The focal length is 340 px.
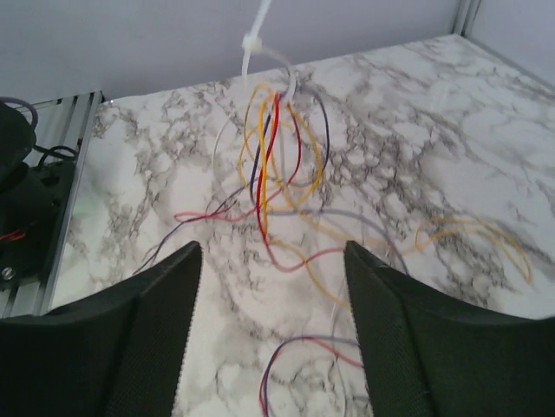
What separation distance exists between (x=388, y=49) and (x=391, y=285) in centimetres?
66.6

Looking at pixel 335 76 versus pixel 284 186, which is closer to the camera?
pixel 284 186

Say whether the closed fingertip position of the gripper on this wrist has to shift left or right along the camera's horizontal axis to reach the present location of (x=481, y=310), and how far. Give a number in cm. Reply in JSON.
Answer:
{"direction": "right", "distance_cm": 5.2}

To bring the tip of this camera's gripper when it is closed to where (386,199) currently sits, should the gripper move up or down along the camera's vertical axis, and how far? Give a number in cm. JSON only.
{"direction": "up", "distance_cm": 3.0}

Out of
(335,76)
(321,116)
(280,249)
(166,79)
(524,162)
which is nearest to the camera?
(280,249)

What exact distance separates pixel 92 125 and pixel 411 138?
0.495 meters

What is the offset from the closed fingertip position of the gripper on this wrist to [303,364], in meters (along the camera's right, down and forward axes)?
(0.026, 0.106, 0.125)

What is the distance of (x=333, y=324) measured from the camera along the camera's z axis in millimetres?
294

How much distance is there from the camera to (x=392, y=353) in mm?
87

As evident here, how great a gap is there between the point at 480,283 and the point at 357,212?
0.136 metres

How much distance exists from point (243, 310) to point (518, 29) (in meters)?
0.675

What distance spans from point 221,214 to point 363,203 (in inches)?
6.41

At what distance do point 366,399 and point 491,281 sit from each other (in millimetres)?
160

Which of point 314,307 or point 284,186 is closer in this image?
point 314,307

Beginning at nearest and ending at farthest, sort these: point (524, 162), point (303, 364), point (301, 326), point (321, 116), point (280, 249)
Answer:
1. point (303, 364)
2. point (301, 326)
3. point (280, 249)
4. point (524, 162)
5. point (321, 116)

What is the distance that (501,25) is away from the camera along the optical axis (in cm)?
62.7

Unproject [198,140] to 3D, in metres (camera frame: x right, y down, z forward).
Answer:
(-0.118, -0.102, 0.497)

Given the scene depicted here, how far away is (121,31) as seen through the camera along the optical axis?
567 millimetres

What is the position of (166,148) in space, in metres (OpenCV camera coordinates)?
(-0.163, -0.088, 0.489)

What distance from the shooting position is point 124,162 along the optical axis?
47.4 centimetres

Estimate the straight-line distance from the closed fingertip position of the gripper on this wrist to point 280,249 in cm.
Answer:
20.5

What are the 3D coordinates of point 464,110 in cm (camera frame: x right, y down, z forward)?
(27.1, -14.5, 49.3)

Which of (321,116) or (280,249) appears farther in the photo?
(321,116)

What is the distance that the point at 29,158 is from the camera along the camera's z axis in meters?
0.466

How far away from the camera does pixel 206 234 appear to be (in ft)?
1.229

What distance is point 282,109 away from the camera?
21.04 inches

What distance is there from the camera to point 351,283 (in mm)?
134
